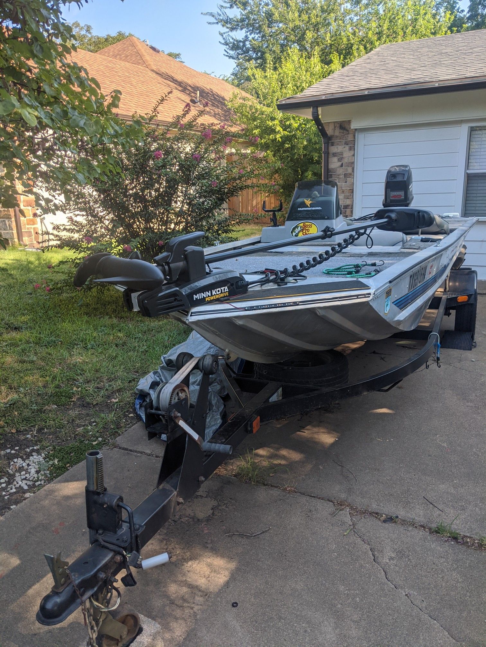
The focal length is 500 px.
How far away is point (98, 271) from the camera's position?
2367 millimetres

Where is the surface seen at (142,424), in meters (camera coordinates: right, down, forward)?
(-0.80, 0.80, 4.02)

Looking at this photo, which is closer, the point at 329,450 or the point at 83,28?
the point at 329,450

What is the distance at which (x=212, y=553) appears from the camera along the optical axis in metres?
2.61

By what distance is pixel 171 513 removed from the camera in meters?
2.30

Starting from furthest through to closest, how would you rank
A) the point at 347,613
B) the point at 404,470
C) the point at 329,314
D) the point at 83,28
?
1. the point at 83,28
2. the point at 404,470
3. the point at 329,314
4. the point at 347,613

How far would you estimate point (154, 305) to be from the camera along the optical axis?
2.30 meters

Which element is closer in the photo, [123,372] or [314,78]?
[123,372]

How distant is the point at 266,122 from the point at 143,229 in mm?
8902

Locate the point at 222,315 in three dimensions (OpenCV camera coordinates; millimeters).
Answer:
(-98, -36, 2428)

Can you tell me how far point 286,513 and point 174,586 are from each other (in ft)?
2.53

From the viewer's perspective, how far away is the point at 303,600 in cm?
227

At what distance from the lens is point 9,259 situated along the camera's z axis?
36.1ft

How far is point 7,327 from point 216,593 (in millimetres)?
5108

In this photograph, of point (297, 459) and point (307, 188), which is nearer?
point (297, 459)

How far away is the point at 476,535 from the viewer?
262cm

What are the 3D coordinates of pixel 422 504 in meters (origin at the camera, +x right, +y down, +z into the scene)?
(1.03, 1.05, 2.90)

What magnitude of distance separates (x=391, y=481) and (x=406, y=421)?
91 centimetres

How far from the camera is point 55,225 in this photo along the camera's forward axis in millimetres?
6598

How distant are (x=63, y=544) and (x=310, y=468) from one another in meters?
1.57

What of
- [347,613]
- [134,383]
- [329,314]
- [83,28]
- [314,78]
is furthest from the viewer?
[83,28]

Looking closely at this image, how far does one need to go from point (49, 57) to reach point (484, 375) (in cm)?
438

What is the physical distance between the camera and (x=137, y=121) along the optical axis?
345 cm
